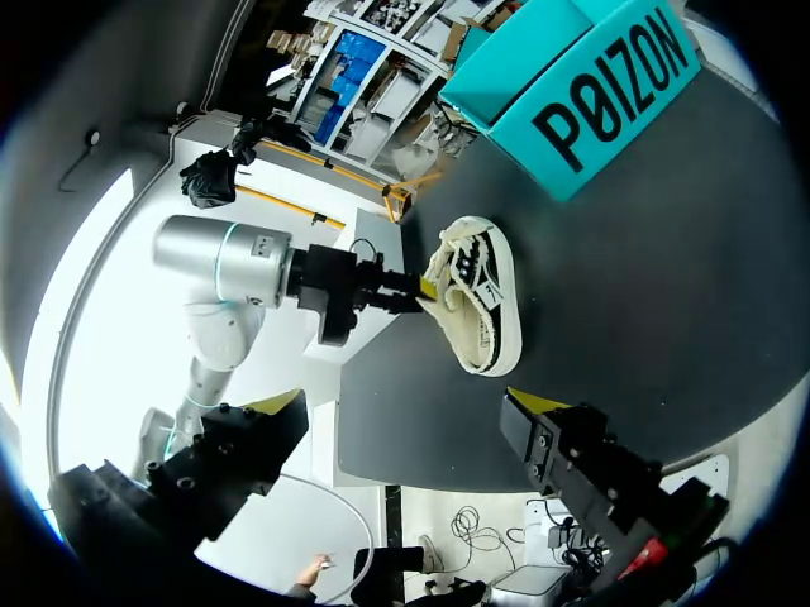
Q: What would you say the width of the shoe at (471, 271) is?
A. 0.129m
B. 0.060m
A: A
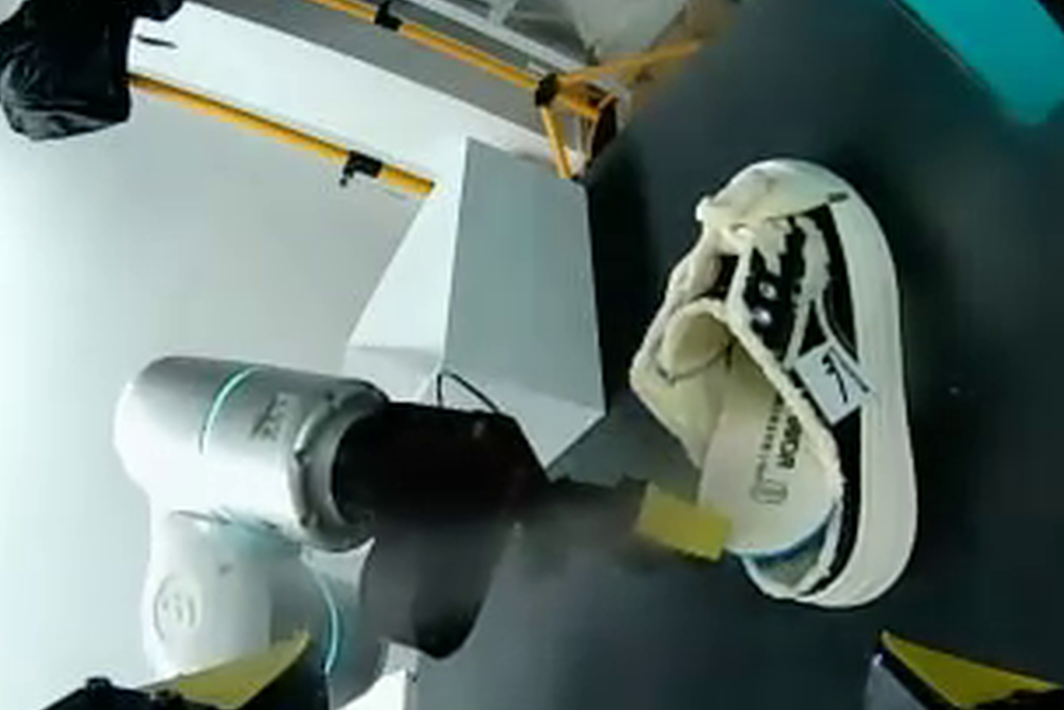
Q: What would you say the width of the sneaker at (796, 341) is?
A. 0.127m
B. 0.198m
A: A
